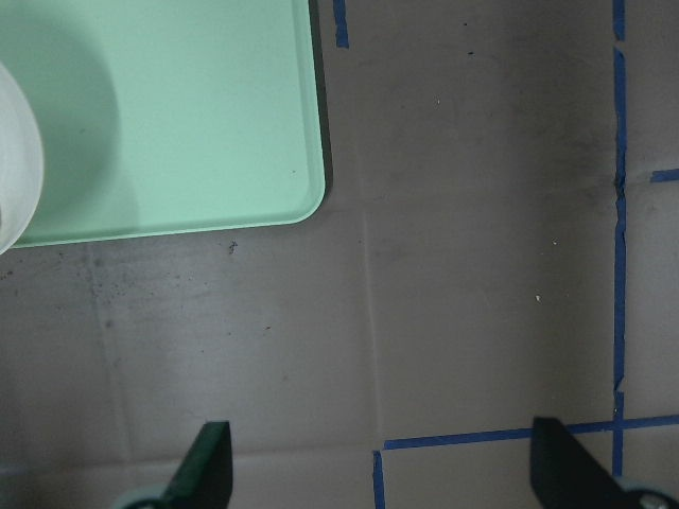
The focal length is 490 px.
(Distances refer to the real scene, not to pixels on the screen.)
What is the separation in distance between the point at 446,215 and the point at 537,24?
17.8 cm

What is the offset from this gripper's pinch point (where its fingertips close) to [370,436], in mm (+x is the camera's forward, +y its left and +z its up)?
(321, -17, -120)

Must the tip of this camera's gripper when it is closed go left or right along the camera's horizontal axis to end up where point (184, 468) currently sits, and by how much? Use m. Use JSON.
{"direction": "left", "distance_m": 0.050}

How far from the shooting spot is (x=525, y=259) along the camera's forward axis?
45.3 cm

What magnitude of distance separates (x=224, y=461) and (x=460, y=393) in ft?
1.227

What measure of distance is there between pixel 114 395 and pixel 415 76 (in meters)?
0.406

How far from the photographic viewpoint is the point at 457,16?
0.418 m

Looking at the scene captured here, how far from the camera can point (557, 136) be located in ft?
1.425

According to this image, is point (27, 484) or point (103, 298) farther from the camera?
point (27, 484)

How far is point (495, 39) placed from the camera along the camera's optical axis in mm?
421

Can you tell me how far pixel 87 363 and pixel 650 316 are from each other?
53.4cm

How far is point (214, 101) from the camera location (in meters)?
0.427

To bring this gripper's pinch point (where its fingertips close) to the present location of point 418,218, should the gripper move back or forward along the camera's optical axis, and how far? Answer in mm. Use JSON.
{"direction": "forward", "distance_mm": 286}

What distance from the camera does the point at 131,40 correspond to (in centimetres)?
41.6

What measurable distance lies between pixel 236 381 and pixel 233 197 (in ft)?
0.573

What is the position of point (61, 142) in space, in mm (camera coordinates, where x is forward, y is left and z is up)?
(431, 246, 98)

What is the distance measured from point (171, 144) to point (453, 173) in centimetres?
25.0

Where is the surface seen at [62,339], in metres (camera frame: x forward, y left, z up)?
(0.464, 0.264, -0.081)

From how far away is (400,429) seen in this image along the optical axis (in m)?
0.480

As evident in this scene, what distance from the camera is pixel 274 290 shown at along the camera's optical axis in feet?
1.498

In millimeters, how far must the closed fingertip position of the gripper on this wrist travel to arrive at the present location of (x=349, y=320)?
302

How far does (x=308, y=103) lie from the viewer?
0.427 metres

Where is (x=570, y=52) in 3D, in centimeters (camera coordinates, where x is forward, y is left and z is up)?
(42.2, -19.6, 17.4)

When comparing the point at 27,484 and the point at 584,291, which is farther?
the point at 27,484

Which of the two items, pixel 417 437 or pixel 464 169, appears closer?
pixel 464 169
